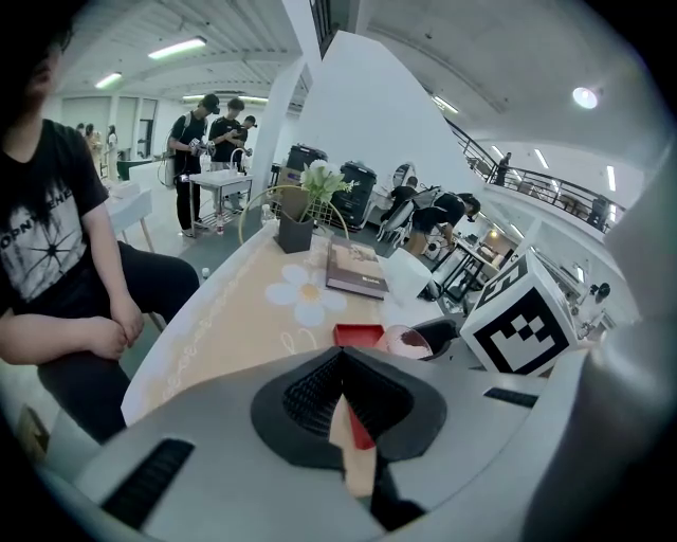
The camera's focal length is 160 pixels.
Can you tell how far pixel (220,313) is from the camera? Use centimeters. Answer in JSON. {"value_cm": 23}
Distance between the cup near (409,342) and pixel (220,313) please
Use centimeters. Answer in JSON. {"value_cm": 30}
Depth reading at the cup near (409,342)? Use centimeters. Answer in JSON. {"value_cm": 20}
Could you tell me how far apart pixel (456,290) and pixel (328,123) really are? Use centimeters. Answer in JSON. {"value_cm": 356}
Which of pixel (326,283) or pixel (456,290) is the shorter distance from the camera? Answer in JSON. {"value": "pixel (326,283)"}
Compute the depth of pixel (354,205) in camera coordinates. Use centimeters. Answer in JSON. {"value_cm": 254}
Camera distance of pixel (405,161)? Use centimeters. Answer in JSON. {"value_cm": 268}
